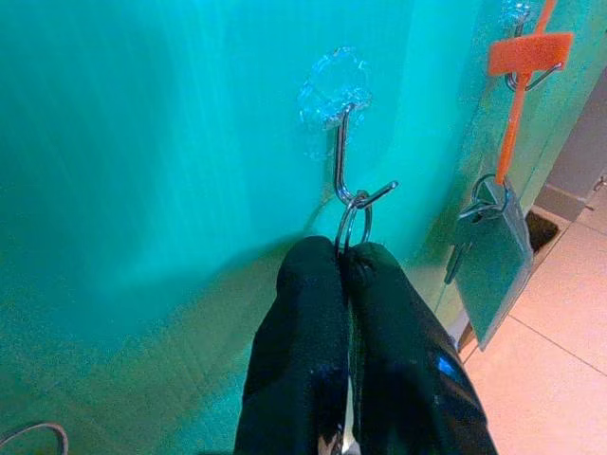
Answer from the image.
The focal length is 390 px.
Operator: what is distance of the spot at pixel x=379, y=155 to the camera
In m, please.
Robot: 0.111 m from the camera.
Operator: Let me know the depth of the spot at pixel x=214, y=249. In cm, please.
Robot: It's 8.4 cm away.
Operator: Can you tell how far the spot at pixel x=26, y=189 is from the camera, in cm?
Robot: Depth: 5.4 cm.
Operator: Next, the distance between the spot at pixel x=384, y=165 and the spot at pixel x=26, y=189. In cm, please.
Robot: About 8.9 cm apart.
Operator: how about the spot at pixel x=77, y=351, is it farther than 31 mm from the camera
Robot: Yes
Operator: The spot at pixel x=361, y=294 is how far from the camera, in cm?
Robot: Around 7.6 cm.
